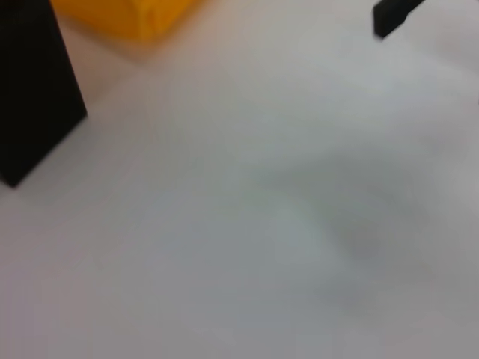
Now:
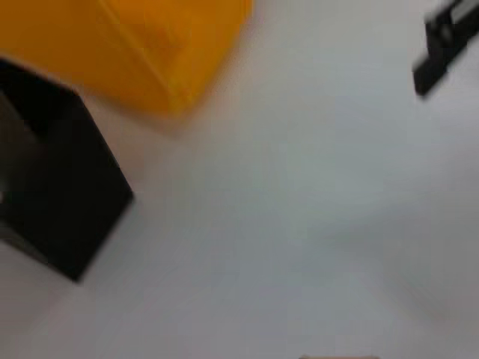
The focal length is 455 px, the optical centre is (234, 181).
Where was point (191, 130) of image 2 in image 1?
[158, 59]
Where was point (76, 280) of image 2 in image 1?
[14, 185]
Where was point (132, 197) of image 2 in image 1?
[86, 115]
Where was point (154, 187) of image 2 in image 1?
[111, 108]
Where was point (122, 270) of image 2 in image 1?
[65, 184]
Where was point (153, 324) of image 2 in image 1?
[90, 240]
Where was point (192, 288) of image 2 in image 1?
[137, 210]
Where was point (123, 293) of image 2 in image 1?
[63, 206]
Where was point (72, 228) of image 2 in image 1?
[18, 125]
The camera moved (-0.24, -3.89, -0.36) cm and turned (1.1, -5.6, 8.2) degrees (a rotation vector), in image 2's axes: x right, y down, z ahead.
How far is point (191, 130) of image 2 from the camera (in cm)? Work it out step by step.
Match in image 1: (158, 59)
Lens distortion: small
Corrected for the turn = (158, 59) rotated by (-1.1, 5.6, -8.2) degrees = (188, 79)
Parallax in y = 79 - 130 = -51 px
Pixels from centre = 79 - 181 = -102 px
Depth = (focal length * move down - pixels from centre * move ahead) / parallax = (455 * (-3.89) - (-102) * (-0.36)) / (-51) = (-1769.95 - 36.72) / (-51) = -1806.67 / (-51) = 35.4 cm
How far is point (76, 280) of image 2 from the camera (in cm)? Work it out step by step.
Match in image 1: (14, 185)
Lens distortion: small
Corrected for the turn = (14, 185) rotated by (-1.1, 5.6, -8.2) degrees = (70, 220)
Parallax in y = 220 - 280 = -60 px
Pixels from centre = 220 - 181 = 39 px
Depth = (focal length * move down - pixels from centre * move ahead) / parallax = (455 * (-3.89) - 39 * (-0.36)) / (-60) = (-1769.95 - (-14.04)) / (-60) = -1755.91 / (-60) = 29.3 cm
